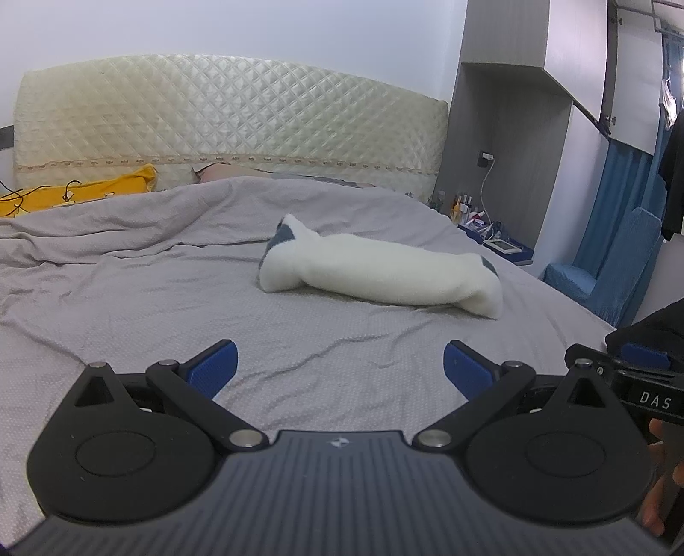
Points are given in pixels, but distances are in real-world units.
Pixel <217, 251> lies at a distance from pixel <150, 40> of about 885mm.
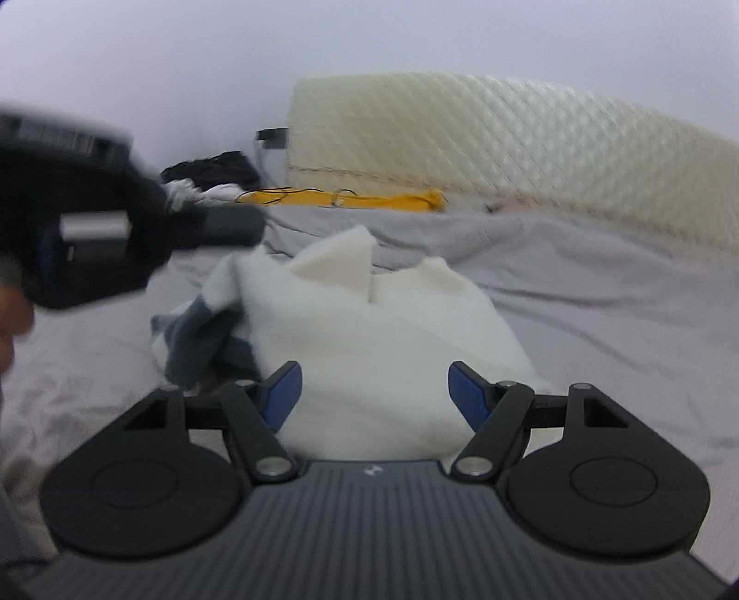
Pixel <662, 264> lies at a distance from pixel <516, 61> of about 787mm.
